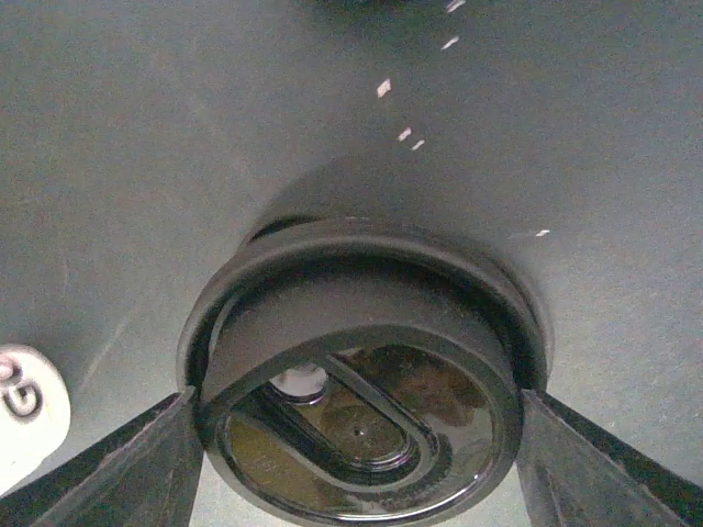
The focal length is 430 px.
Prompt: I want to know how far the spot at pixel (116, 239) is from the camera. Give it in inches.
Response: 8.1 inches

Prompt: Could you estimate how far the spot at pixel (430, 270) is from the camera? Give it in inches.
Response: 3.4 inches

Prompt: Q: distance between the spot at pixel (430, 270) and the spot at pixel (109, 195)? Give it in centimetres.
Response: 17.9 centimetres

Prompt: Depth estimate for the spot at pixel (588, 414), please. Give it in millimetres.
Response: 174 millimetres

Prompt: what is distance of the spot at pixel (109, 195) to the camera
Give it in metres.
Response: 0.204 metres

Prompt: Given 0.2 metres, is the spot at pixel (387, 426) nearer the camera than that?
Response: Yes

